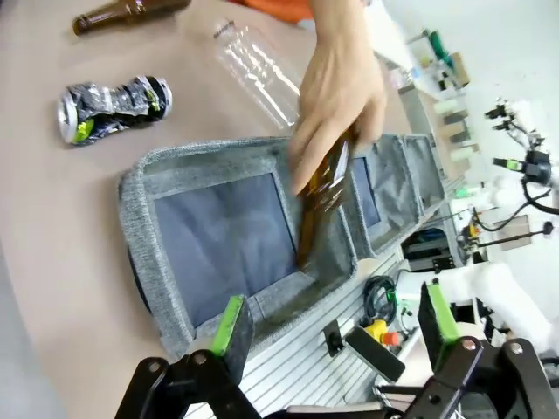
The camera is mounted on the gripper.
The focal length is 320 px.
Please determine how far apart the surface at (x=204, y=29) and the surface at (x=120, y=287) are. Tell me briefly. 418 mm or so.
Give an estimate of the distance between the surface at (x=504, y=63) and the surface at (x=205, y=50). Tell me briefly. Around 3482 mm, point to point.
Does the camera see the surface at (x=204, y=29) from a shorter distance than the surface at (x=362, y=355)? yes
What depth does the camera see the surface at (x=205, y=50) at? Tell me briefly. Estimated at 449 mm.
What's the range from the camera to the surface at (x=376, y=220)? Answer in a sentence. The surface at (x=376, y=220) sits about 719 mm away.
